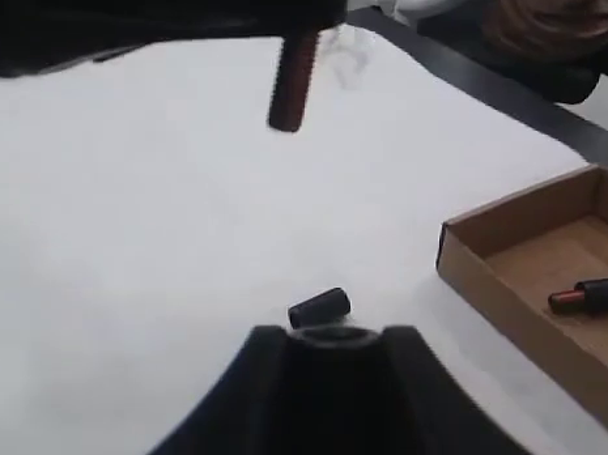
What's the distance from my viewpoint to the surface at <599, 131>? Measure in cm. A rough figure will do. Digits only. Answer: 59
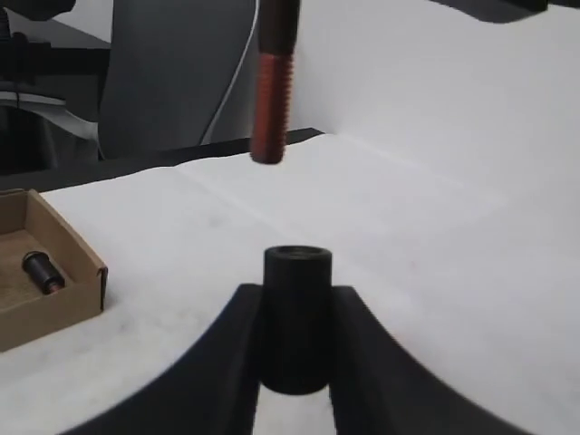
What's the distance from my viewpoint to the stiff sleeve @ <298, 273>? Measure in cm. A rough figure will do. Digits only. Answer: 10
